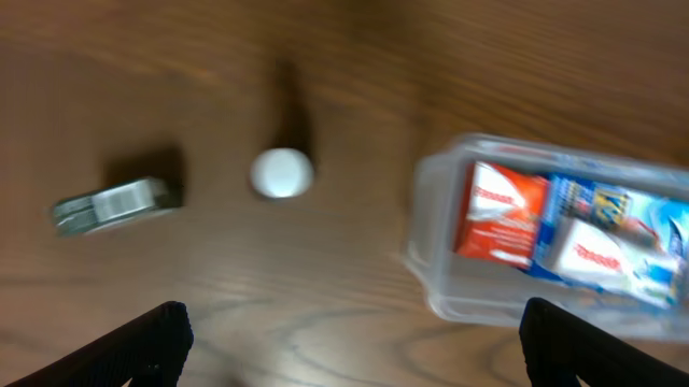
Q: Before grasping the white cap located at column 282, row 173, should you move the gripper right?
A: No
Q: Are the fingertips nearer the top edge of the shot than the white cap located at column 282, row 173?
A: No
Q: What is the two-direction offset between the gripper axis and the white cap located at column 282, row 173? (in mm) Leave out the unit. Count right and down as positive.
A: -47, 28
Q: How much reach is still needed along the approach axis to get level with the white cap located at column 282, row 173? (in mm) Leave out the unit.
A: 168
